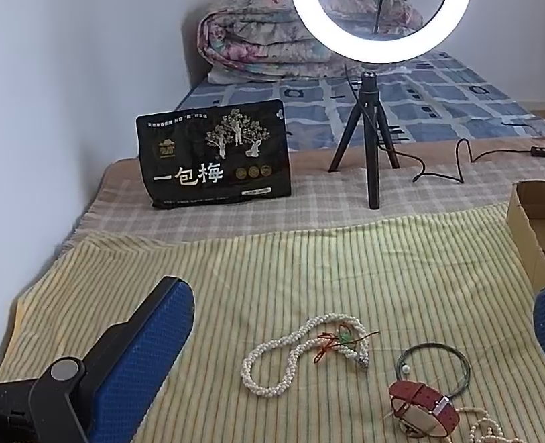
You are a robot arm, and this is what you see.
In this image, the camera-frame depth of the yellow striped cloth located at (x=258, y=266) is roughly 521 millimetres.
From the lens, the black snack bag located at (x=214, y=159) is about 634 millimetres away.
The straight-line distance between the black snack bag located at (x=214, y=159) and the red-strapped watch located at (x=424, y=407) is 471 millimetres.
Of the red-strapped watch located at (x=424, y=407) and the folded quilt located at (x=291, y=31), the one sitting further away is the folded quilt.
